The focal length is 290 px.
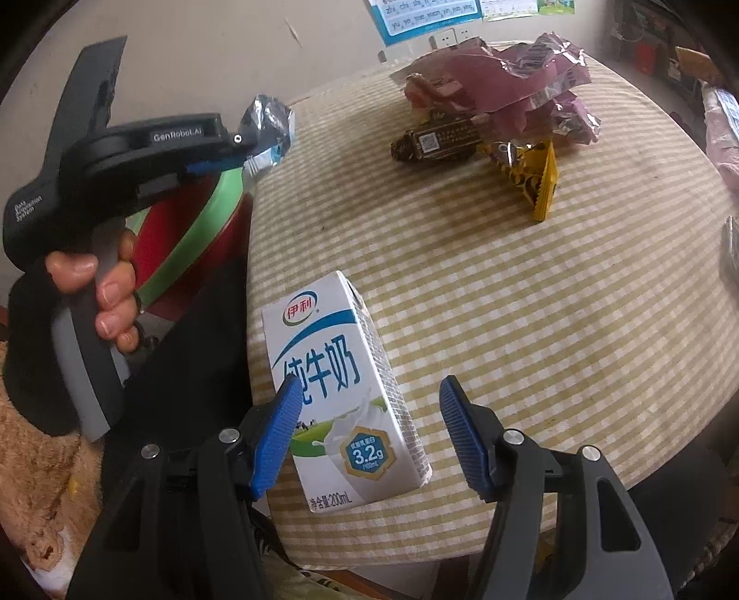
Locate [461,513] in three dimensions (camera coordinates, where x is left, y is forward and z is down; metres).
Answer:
(-0.047, 0.112, 0.103)

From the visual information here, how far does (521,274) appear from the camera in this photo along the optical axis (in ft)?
0.480

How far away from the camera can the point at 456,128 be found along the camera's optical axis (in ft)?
0.523

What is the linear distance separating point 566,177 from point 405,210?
12.8 cm

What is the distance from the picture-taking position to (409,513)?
0.121 metres

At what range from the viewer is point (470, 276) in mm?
156

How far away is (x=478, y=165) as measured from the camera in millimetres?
181

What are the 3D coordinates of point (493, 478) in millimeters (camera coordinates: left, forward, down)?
(-33, 61, 44)

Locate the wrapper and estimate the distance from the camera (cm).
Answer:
[270,125], 16.2 cm

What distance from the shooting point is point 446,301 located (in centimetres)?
15.6

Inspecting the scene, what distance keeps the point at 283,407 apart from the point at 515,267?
14.1cm

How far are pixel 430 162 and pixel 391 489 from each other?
214 mm

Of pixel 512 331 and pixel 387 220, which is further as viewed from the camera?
pixel 387 220

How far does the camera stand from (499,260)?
0.503 ft

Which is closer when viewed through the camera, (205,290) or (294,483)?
(294,483)

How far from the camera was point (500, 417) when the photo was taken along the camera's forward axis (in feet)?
0.410

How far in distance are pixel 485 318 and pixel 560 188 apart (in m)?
0.116

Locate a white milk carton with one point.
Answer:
(342,383)

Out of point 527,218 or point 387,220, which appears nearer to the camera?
point 527,218
